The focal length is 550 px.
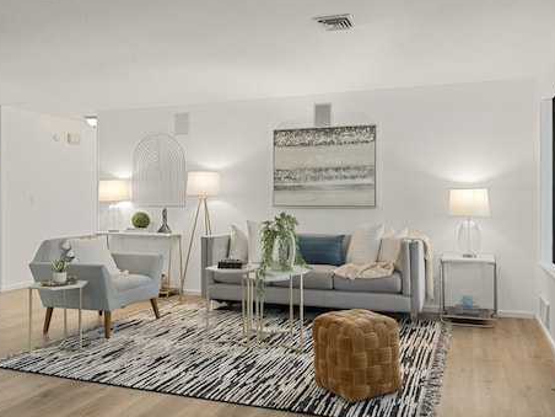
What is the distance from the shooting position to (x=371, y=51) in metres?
4.45

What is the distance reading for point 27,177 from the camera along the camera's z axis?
24.5ft

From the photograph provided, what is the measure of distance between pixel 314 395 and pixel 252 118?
3.97 meters

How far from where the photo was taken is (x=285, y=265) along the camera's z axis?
4366 mm

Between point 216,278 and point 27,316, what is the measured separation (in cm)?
193

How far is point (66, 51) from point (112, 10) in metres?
1.15

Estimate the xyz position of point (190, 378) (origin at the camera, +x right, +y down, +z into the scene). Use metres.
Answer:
(-0.57, 1.12, 3.65)

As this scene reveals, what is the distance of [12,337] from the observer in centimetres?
476

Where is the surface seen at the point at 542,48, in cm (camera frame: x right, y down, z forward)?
(213, -129, 440)

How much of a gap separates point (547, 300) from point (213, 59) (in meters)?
3.49

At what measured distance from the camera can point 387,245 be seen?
18.2ft

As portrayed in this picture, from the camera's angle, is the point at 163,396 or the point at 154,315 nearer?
the point at 163,396

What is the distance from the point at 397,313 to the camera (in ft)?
17.7

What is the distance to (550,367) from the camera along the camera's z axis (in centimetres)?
390

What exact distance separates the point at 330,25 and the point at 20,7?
203 centimetres

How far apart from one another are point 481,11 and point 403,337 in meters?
2.66

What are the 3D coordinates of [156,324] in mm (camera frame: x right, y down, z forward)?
(-1143, 1090, 5208)

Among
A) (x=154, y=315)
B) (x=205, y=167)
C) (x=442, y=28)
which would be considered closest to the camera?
(x=442, y=28)

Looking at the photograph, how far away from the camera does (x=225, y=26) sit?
3.85m

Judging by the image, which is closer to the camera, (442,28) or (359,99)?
(442,28)

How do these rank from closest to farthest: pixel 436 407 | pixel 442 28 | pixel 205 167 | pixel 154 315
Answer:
pixel 436 407
pixel 442 28
pixel 154 315
pixel 205 167

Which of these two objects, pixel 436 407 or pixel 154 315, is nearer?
pixel 436 407

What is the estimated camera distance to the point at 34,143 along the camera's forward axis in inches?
299
